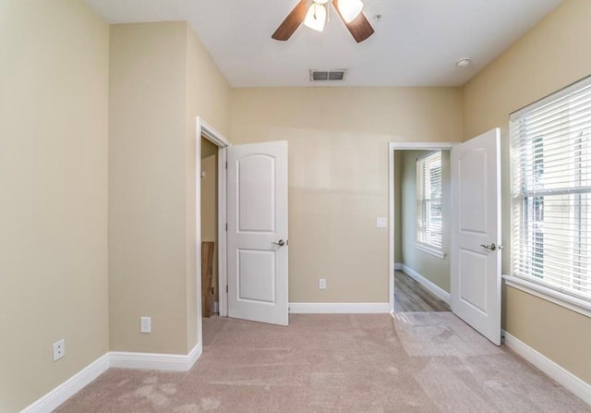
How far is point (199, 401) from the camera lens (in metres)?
1.79

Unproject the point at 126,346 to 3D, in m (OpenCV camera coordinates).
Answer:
(-1.36, 1.13, 2.19)

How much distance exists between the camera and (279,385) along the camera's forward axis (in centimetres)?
195

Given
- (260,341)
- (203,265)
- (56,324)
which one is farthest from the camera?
(203,265)

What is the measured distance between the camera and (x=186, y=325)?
7.09 feet

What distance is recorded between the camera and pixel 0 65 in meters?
1.43

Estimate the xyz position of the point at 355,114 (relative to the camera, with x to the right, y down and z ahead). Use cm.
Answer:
(74, -113, 331)

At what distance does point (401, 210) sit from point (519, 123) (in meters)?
3.29

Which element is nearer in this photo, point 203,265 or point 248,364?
point 248,364

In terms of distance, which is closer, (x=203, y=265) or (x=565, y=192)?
(x=565, y=192)

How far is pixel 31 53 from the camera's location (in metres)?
1.58

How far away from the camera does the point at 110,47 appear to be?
2.18m

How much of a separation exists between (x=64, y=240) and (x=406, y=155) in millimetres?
5188

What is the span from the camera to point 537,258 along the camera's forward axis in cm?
230

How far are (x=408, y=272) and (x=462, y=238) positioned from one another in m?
2.41

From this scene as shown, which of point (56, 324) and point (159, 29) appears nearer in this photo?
point (56, 324)

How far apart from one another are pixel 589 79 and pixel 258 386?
3.08 meters

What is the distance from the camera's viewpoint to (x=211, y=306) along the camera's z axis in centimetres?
321

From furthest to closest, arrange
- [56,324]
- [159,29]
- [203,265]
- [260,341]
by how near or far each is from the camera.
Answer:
[203,265]
[260,341]
[159,29]
[56,324]

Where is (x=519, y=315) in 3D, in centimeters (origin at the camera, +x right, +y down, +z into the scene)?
(197, 96, 239)

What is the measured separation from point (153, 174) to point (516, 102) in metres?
3.18

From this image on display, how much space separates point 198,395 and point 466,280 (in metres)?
2.79

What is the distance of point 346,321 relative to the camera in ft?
10.0
